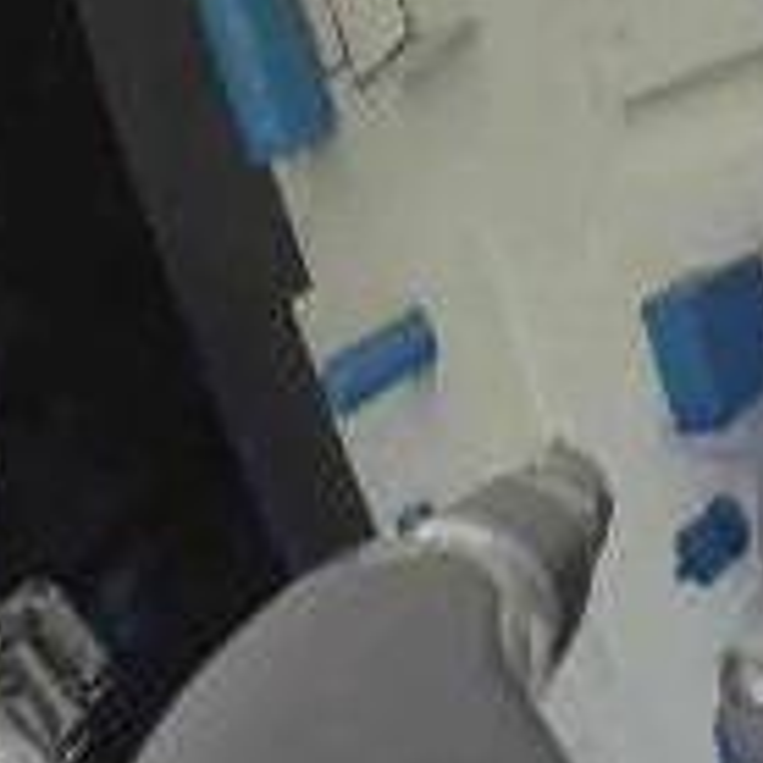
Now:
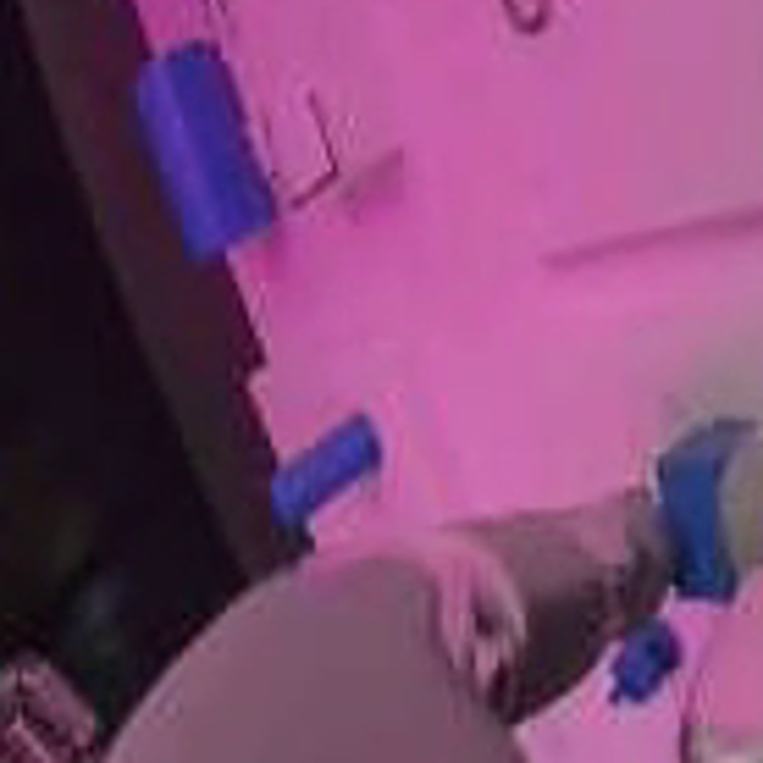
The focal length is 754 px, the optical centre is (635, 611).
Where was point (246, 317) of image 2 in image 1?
[290, 239]
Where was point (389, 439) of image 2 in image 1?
[445, 331]
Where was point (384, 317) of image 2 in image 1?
[444, 202]
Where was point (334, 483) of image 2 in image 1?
[381, 381]
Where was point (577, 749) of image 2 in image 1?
[623, 678]
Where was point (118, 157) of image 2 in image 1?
[164, 93]
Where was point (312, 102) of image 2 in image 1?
out of view
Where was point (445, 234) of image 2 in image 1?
[517, 98]
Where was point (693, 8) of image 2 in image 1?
out of view
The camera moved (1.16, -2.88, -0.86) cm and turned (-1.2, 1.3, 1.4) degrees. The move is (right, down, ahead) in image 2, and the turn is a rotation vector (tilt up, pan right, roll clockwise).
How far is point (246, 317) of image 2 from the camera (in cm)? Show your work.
Same point in image 1: (290, 239)
Lens distortion: too large to triangulate
Depth by eye: about 28.6 cm
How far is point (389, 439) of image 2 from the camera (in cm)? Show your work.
Same point in image 1: (445, 331)
Lens distortion: too large to triangulate
Depth by eye: about 23.6 cm
